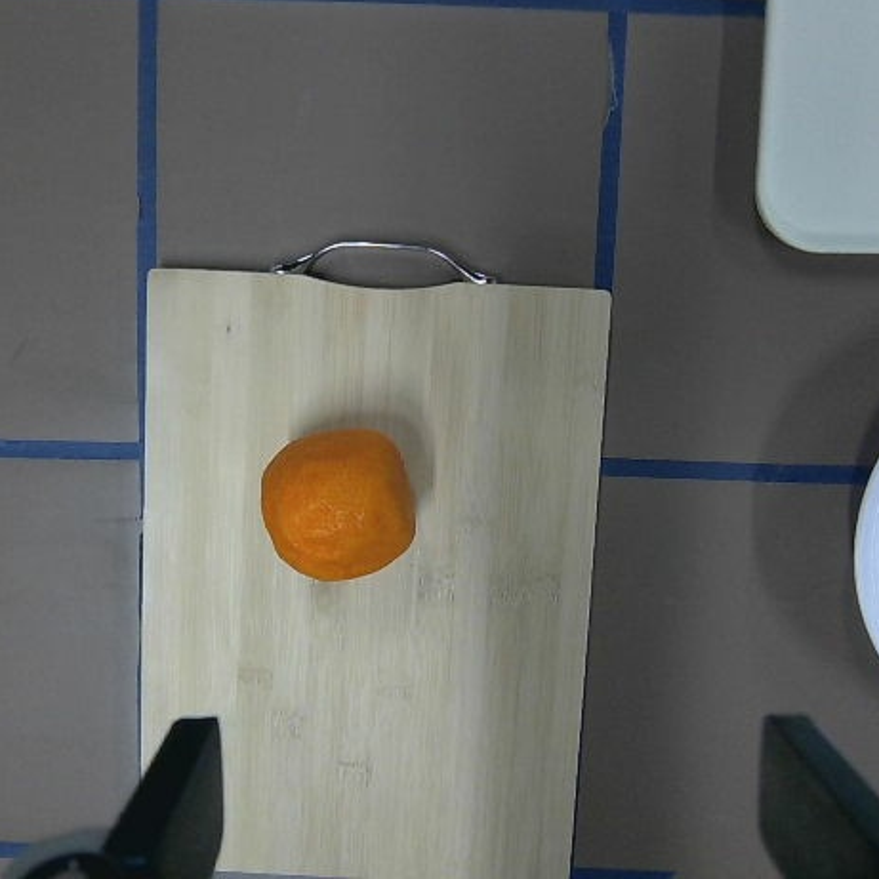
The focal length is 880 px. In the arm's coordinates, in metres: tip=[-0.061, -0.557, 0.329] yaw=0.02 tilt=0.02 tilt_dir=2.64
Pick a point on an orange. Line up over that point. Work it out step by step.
Orange: pixel (340, 504)
Where the gripper would land: (449, 475)
Offset right in the picture ≈ -0.052 m
Offset up in the picture ≈ -0.003 m
Picture right, in the arm's axes = (cos(yaw), sin(yaw)) = (cos(0.02), sin(0.02)) = (1.000, 0.020)
Picture up, in the arm's axes = (-sin(yaw), cos(yaw)) = (-0.020, 1.000)
Move = offset right × picture right + offset up × picture up = -0.052 × (1.000, 0.020) + (-0.003) × (-0.020, 1.000) = (-0.052, -0.004) m
Target = tip + move = (-0.061, -0.557) + (-0.052, -0.004) = (-0.113, -0.561) m
Length of the move = √((-0.052)² + (-0.004)²) = 0.052 m
Already lined up (within 0.02 m)? 0.052 ≥ 0.02, so no
